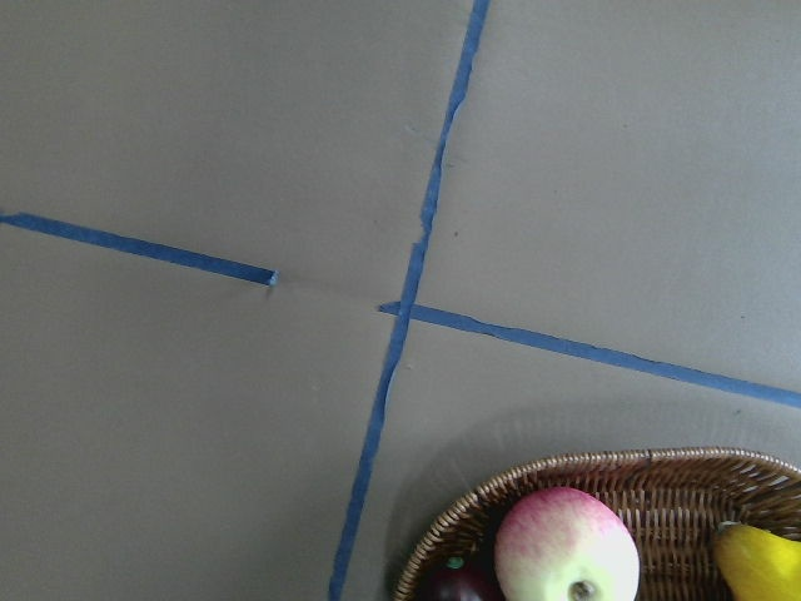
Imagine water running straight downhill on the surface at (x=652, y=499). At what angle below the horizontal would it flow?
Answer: about 6°
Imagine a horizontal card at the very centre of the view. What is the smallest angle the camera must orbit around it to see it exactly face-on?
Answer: about 3°
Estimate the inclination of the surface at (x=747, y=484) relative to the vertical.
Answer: about 52°
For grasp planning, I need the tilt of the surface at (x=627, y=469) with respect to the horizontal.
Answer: about 40°
